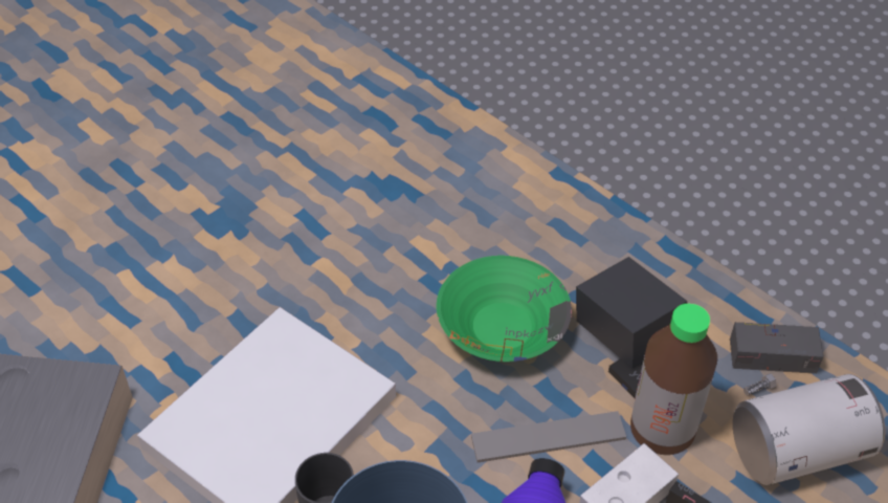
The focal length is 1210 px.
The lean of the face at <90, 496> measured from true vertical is 0°.
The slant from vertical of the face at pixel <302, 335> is 90°.
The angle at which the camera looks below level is 49°.
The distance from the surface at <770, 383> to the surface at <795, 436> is 11 cm.
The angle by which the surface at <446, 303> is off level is 44°.
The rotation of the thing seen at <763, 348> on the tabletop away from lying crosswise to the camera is 4°.
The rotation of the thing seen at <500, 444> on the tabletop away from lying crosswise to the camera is 10°.
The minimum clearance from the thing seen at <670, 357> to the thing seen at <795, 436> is 3 cm.
